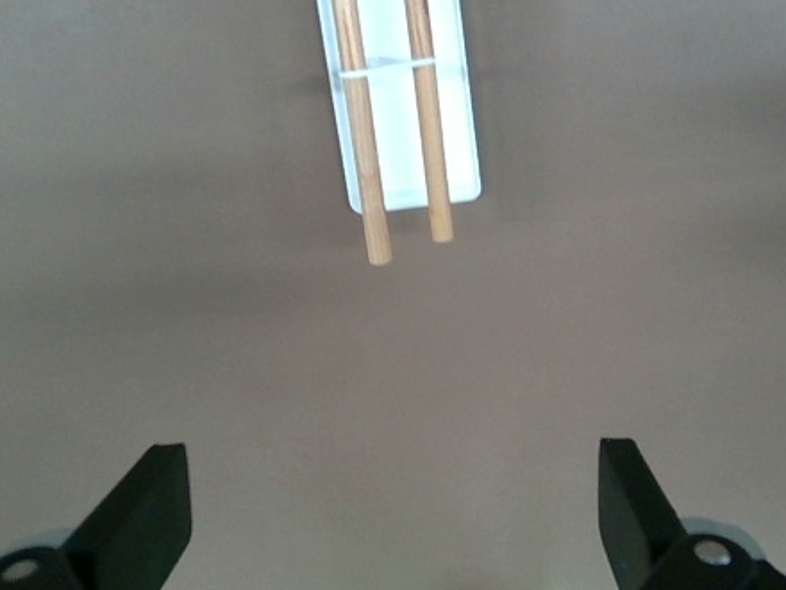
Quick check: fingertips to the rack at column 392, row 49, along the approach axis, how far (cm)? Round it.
~35 cm
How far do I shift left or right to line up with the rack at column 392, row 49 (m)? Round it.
Left 0.03 m
